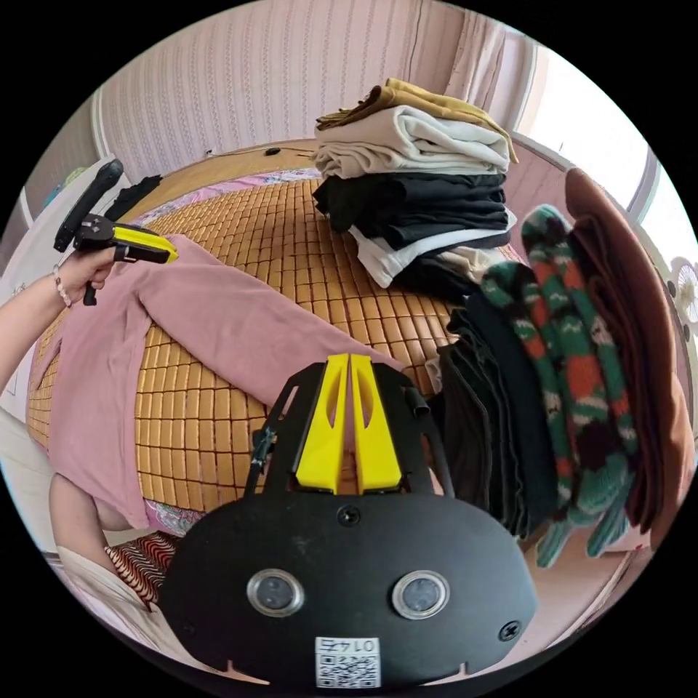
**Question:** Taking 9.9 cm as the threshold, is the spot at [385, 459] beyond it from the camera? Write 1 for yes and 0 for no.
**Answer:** 0

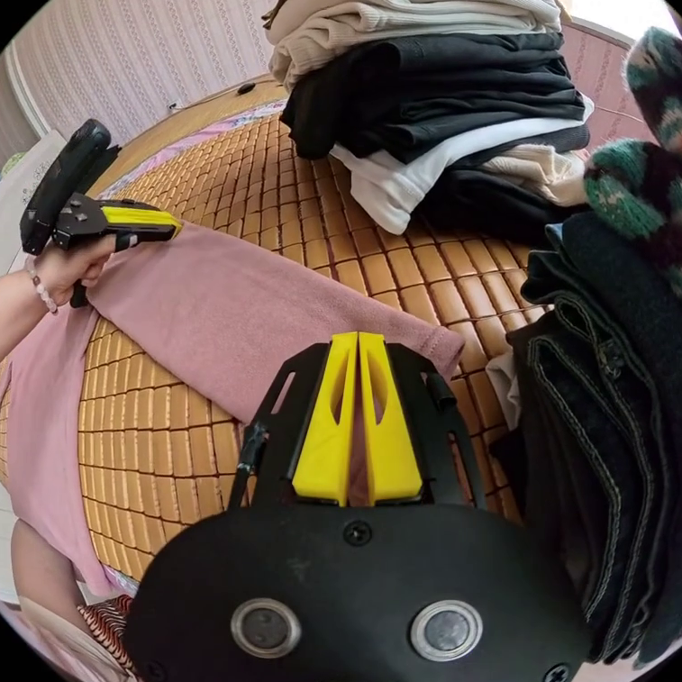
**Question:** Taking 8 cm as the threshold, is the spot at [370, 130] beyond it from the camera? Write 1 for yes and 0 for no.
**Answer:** 1

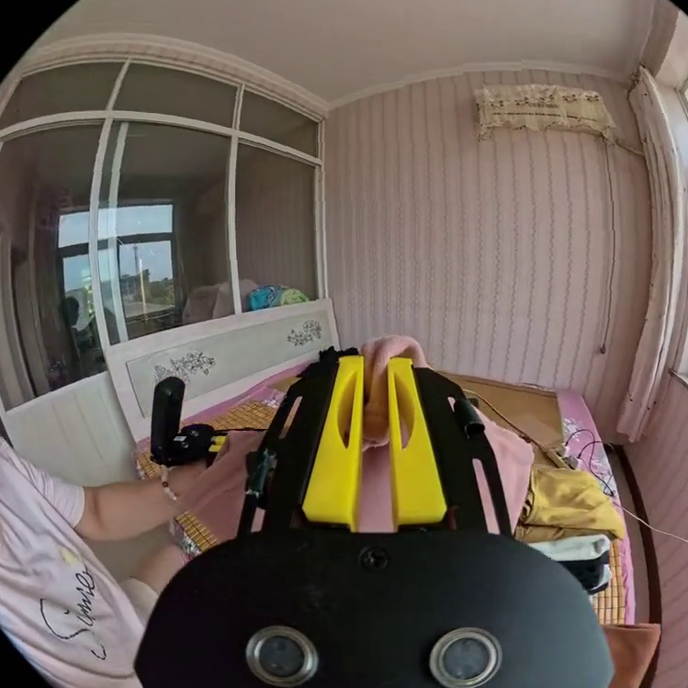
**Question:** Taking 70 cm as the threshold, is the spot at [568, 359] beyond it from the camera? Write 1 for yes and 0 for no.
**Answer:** 1

